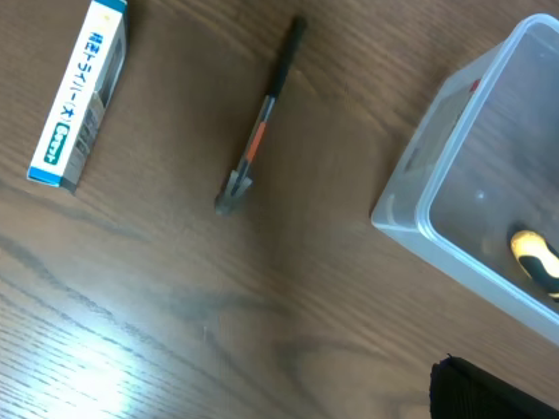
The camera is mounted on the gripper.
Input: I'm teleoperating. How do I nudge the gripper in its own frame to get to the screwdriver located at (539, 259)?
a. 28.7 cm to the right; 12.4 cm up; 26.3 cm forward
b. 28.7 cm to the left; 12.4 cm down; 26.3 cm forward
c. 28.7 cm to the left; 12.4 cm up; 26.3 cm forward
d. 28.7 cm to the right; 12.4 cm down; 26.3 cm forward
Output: d
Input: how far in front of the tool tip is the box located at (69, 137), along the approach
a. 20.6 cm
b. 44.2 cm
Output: a
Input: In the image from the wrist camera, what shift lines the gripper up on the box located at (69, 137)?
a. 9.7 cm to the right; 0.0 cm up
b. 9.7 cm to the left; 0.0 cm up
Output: b
